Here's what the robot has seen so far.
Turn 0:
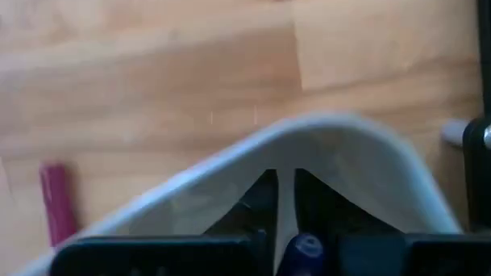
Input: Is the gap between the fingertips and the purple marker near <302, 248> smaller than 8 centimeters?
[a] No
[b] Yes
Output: b
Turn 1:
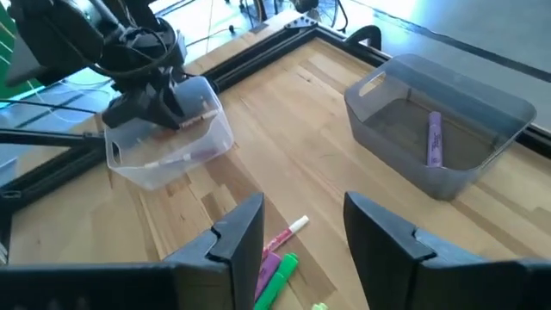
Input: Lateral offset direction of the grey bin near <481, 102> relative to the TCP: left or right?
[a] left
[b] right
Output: b
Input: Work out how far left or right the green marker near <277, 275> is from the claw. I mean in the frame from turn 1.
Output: 1.4 centimeters to the left.
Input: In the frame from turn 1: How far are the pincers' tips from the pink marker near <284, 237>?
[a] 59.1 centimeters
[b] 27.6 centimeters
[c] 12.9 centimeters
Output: b
